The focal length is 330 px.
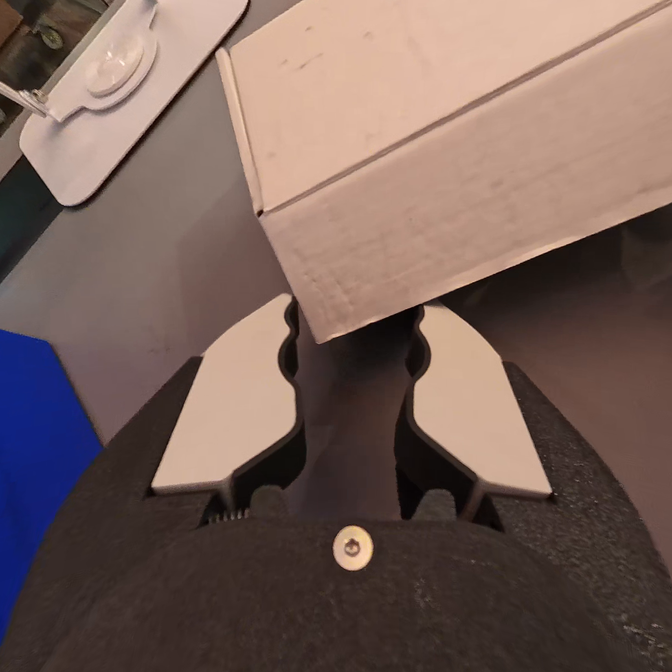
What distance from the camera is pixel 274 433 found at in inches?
2.87

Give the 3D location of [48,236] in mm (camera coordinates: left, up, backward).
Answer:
(226, 80, -274)

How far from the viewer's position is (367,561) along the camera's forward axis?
0.165 feet

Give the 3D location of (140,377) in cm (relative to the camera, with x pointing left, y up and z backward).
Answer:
(11.3, -2.3, -20.3)

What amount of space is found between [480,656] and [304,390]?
12.4cm

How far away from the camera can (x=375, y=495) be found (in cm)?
13.8

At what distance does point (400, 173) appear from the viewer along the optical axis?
0.099 meters

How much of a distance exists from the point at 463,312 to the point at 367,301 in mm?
52

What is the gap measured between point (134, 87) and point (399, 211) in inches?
11.50

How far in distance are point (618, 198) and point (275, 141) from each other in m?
0.113

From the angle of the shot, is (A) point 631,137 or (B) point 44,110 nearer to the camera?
(A) point 631,137

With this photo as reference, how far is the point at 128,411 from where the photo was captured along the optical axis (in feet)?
0.656

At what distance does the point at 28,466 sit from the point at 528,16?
0.255m

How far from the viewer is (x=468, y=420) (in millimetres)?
74

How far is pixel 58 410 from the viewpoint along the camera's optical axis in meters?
0.196

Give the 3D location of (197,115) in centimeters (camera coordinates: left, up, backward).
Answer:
(9.9, 16.2, -23.9)

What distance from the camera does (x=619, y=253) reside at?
120 mm

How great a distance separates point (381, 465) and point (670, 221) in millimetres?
149

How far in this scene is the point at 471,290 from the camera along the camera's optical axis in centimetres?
13.9

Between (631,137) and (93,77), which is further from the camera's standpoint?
(93,77)

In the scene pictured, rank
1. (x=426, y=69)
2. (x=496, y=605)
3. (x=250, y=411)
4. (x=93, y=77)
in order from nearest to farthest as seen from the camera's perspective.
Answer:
(x=496, y=605)
(x=250, y=411)
(x=426, y=69)
(x=93, y=77)

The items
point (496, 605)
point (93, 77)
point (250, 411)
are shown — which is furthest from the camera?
point (93, 77)
